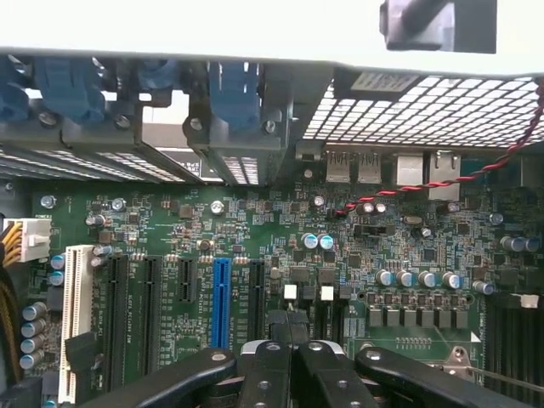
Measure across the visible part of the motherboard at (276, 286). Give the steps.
Physical size ≈ 30.4 cm
Endpoints: (30, 286), (532, 287)
Size in pixels = √((532 - 30)² + (287 - 286)²) = 502 px
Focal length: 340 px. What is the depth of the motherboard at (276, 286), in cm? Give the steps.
Depth = focal length × physical size / size in pixels = 340 × 30.4 / 502 = 20.6 cm
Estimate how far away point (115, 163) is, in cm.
12.8
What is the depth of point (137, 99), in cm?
9.2
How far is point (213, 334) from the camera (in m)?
0.192
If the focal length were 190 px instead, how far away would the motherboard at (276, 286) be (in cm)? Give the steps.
Depth = focal length × physical size / size in pixels = 190 × 30.4 / 502 = 11.5 cm
